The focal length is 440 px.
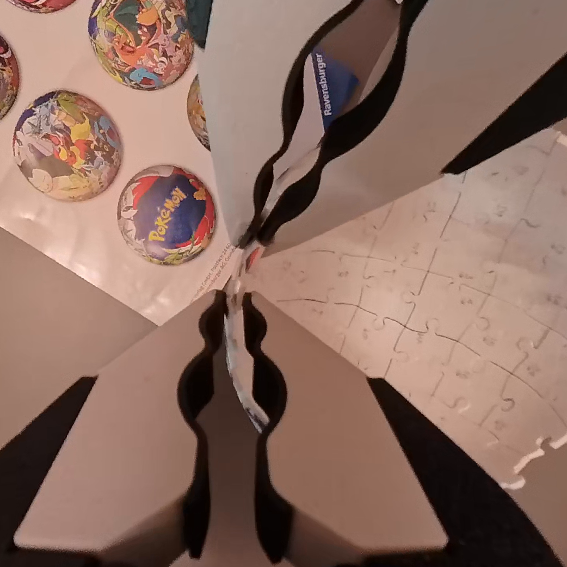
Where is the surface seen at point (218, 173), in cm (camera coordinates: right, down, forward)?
(-1.9, -2.8, 12.2)

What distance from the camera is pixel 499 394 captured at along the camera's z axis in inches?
6.98

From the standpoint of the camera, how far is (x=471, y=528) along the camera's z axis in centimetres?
6.6

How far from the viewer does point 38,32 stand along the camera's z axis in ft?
0.63

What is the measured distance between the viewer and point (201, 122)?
21.0cm

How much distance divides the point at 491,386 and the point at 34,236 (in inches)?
8.08

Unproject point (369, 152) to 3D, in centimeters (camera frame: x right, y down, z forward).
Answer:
(1.8, -2.7, 10.5)

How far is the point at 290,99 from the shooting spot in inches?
4.00

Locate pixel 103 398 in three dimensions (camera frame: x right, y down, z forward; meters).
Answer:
(-0.038, 0.024, 0.085)

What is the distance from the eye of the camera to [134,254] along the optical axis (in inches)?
7.94

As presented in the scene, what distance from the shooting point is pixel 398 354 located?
0.680 ft

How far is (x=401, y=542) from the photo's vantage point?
0.204ft

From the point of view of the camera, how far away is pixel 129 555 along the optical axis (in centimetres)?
5.7
